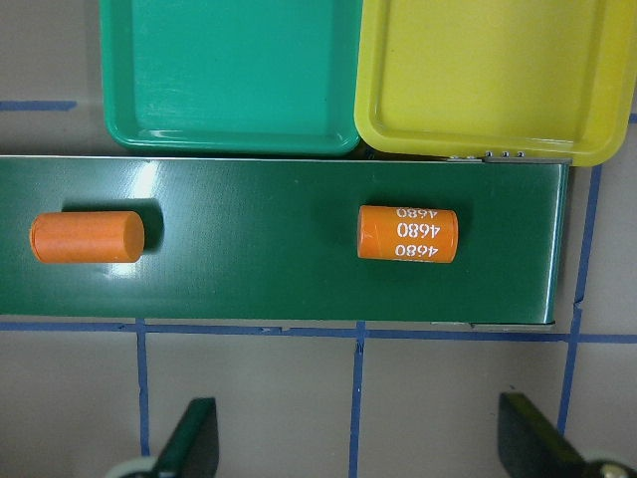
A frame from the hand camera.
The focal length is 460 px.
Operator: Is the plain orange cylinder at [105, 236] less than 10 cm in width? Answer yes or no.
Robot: yes
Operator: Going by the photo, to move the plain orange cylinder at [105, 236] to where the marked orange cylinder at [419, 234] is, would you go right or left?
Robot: right
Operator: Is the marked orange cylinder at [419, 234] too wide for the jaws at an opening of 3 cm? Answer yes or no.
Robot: yes
